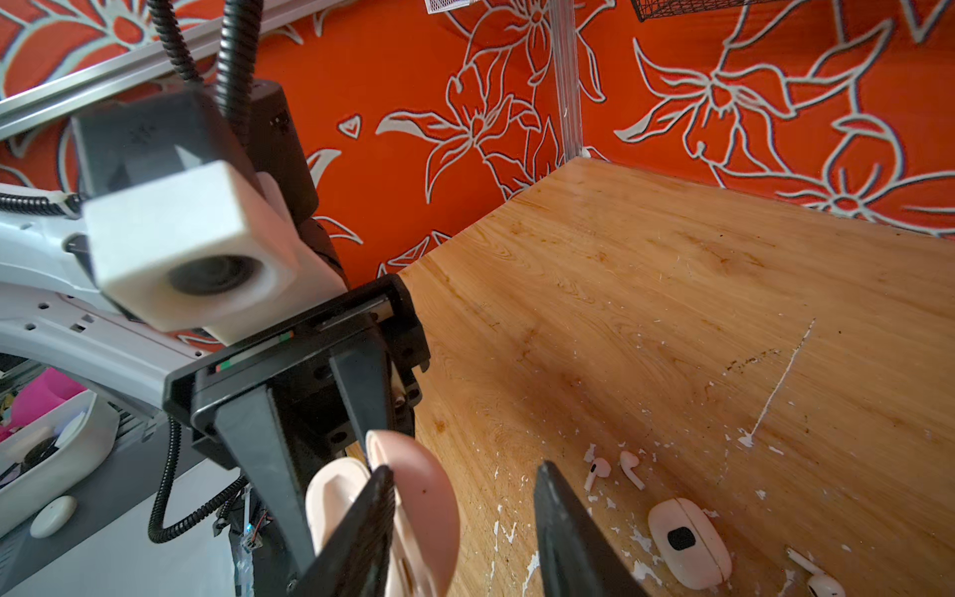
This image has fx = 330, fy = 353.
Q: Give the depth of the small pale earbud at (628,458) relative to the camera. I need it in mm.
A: The camera is 327 millimeters from the small pale earbud at (628,458).
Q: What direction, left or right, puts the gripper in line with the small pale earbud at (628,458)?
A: Right, judging by the image.
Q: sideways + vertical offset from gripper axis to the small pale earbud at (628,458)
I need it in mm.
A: The sideways and vertical offset from the gripper's axis to the small pale earbud at (628,458) is 156 millimeters to the right and 195 millimeters down.
